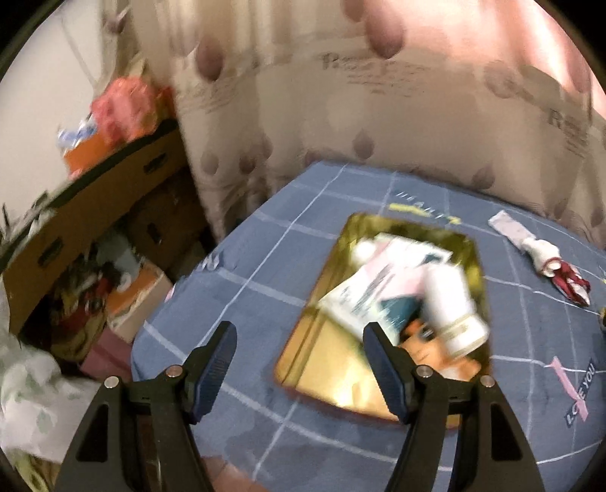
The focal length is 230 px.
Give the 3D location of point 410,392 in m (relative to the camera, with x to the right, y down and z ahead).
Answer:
(0.038, 0.045, 0.064)

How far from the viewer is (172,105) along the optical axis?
0.54 m

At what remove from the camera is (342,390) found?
0.18m

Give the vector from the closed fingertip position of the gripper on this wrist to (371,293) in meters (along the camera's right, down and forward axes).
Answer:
(0.067, -0.005, 0.074)

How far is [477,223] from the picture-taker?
1.081 feet

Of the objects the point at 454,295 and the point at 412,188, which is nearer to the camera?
the point at 454,295

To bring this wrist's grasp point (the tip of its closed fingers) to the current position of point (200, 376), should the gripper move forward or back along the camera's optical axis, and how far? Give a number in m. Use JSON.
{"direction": "back", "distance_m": 0.060}

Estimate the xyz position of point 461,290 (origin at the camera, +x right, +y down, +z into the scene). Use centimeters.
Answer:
(13.6, 2.5, 15.9)

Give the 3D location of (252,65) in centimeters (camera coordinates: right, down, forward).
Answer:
(-10.8, -45.9, 39.4)

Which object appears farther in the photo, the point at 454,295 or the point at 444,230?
the point at 444,230

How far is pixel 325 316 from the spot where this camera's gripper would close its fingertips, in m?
0.12

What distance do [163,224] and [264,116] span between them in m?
0.49

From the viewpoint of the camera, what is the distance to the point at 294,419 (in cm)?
16.6

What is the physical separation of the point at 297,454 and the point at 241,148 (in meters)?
0.70

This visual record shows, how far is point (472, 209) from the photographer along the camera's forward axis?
0.36 m

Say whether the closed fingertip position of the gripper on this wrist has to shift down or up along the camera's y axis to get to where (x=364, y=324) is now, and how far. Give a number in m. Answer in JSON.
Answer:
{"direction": "down", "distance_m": 0.023}

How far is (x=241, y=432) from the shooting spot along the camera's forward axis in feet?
0.52

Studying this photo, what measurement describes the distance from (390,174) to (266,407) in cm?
50.6

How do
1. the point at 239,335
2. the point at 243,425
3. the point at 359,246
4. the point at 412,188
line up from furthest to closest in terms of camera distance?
the point at 412,188
the point at 359,246
the point at 239,335
the point at 243,425

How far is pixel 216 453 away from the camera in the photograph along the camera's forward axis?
0.14 meters

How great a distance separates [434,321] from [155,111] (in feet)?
2.67

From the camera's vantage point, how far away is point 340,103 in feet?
1.42

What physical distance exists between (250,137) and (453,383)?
0.71 metres

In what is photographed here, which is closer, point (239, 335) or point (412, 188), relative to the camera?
point (239, 335)

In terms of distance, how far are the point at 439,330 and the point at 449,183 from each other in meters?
0.43

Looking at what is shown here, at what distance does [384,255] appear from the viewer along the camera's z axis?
22.7cm

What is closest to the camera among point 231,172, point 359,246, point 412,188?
point 359,246
